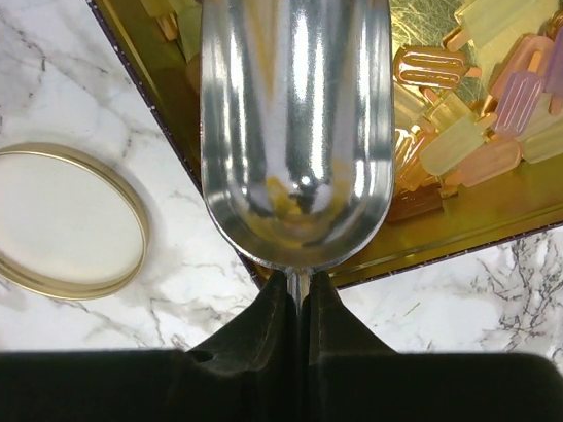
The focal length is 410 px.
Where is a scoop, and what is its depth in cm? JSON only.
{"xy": [297, 80], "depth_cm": 11.8}
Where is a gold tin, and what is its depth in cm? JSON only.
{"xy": [39, 283], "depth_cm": 21.3}
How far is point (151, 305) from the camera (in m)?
0.23
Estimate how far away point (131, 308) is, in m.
0.23
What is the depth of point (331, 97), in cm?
11.9
